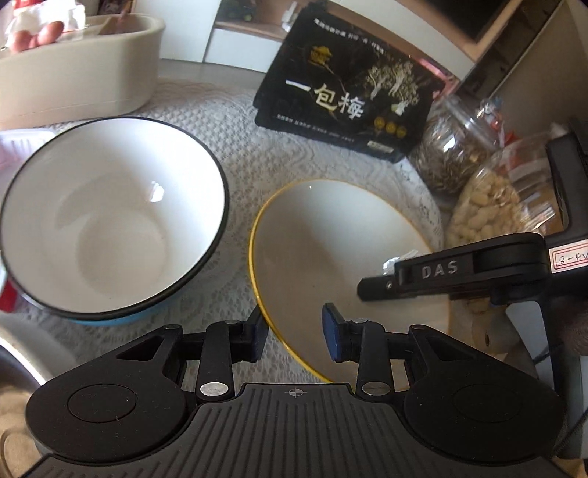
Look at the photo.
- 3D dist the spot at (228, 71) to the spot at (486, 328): 155.4 cm
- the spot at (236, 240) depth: 22.2 cm
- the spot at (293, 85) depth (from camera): 29.1 cm
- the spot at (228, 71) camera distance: 125.5 cm
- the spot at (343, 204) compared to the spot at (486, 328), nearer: the spot at (343, 204)
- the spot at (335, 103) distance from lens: 31.5 cm
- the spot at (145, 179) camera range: 16.8 cm
